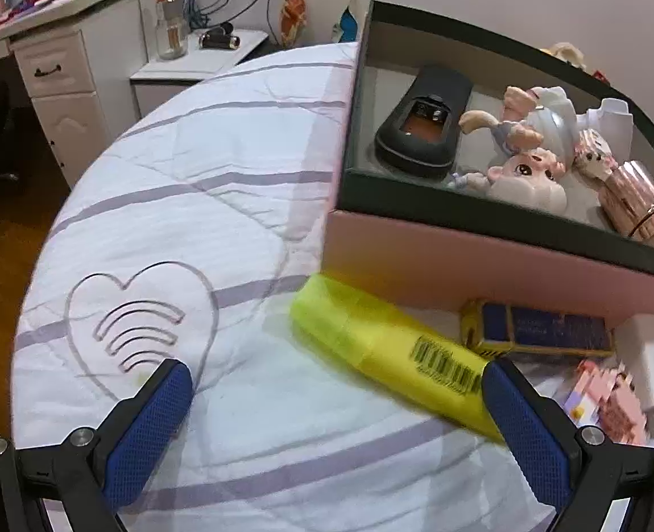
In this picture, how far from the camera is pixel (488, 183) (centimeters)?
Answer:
15.4
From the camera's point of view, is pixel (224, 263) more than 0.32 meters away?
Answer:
no
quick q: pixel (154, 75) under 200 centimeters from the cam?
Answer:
yes
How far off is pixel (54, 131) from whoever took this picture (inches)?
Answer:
30.0
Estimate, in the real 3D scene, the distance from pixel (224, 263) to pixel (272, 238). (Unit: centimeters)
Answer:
2.3
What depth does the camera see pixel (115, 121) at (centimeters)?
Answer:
79.5
